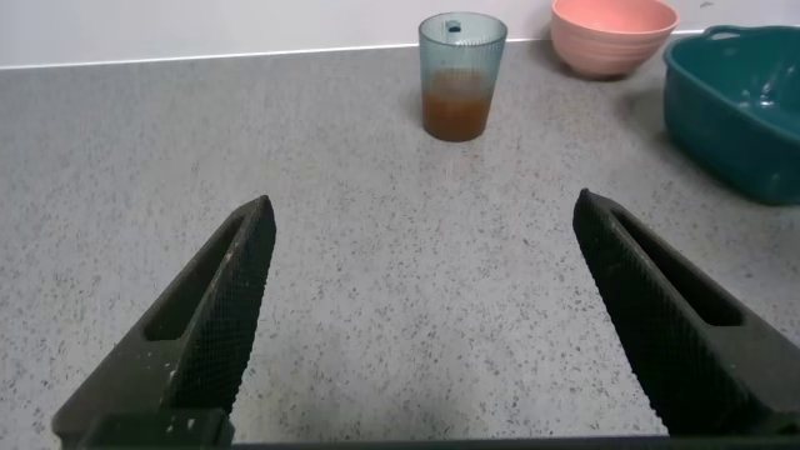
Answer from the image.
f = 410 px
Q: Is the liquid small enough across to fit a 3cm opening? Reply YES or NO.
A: NO
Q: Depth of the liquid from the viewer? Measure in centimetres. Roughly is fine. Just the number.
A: 39
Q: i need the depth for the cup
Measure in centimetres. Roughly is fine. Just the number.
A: 37
